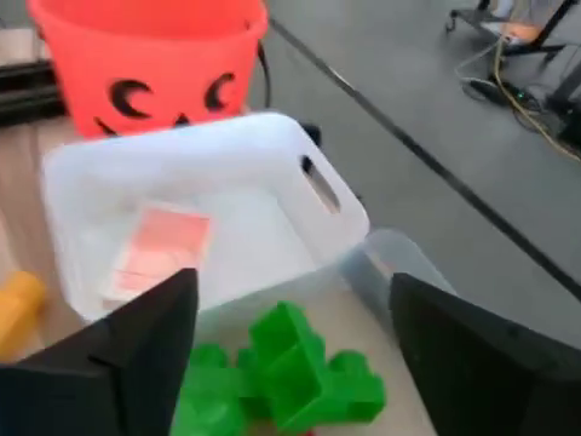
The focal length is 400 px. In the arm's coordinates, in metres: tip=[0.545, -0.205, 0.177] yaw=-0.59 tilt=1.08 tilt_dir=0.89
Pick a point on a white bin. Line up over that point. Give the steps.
White bin: at (218, 168)
Going straight down, the gripper lands at: (239, 413)
Error right in the picture: about -0.023 m
Error up in the picture: about 0.200 m
Picture right, in the arm's axes = (cos(yaw), sin(yaw)) = (cos(-0.59), sin(-0.59)) = (0.831, -0.556)
Picture up, in the arm's axes = (-sin(yaw), cos(yaw)) = (0.556, 0.831)
Move = error right * picture right + error up * picture up = -0.023 * (0.831, -0.556) + 0.200 * (0.556, 0.831) = (0.092, 0.179) m
Goal = tip + move = (0.545, -0.205) + (0.092, 0.179) = (0.637, -0.026) m
Distance to move = sqrt(0.092^2 + 0.179^2) = 0.201 m
Lined up before the move (within 0.02 m)? 0.201 >= 0.02, so no
